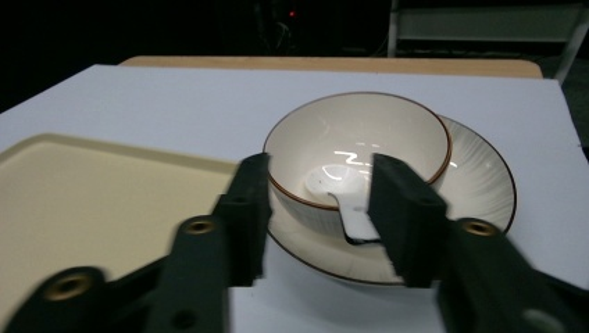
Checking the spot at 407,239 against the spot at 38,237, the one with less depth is the spot at 407,239.
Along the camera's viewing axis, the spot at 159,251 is 9 inches out.
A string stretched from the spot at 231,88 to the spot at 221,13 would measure 47 inches.
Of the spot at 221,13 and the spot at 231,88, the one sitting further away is the spot at 221,13.
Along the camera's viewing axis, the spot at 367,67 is 18 inches out.
